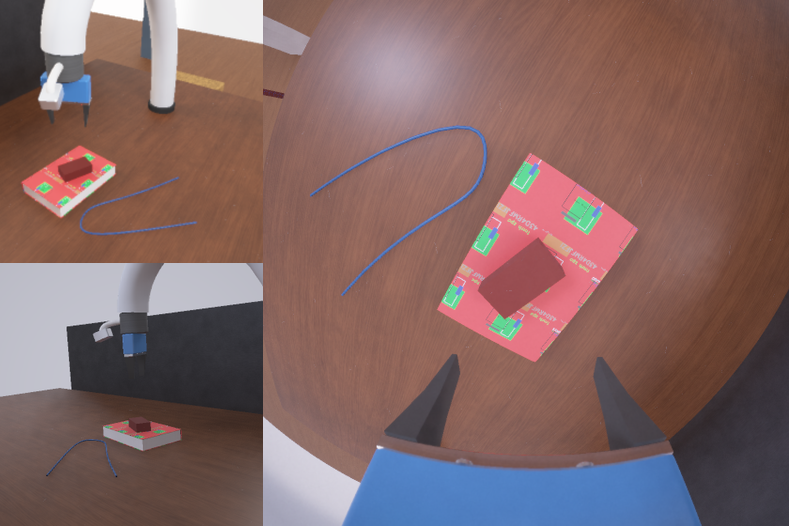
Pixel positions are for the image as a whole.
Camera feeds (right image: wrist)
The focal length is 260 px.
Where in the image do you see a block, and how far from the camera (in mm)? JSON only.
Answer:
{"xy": [521, 279], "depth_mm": 219}

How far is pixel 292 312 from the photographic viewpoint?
297mm

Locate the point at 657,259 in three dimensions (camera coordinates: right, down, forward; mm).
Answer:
(149, -4, 266)

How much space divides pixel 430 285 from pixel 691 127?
0.346 metres

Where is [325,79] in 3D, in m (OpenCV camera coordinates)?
(-0.253, -0.231, 0.195)

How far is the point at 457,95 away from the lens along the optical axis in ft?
0.705

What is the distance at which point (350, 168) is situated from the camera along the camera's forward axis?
9.23 inches

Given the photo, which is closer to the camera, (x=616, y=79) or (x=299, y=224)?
(x=616, y=79)

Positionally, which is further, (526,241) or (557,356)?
(557,356)

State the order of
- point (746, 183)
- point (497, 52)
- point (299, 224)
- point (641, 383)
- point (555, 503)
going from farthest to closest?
point (641, 383)
point (299, 224)
point (746, 183)
point (497, 52)
point (555, 503)

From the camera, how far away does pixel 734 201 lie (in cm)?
24.2

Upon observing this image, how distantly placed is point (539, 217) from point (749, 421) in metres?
0.545

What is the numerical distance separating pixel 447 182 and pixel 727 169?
12.73 inches

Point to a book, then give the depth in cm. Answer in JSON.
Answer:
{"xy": [565, 235], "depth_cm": 23.0}

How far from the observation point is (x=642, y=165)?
9.24 inches

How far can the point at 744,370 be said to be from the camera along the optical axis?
0.369 m

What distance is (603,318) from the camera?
289 mm

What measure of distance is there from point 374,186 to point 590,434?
484 millimetres

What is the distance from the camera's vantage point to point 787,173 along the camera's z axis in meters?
0.223
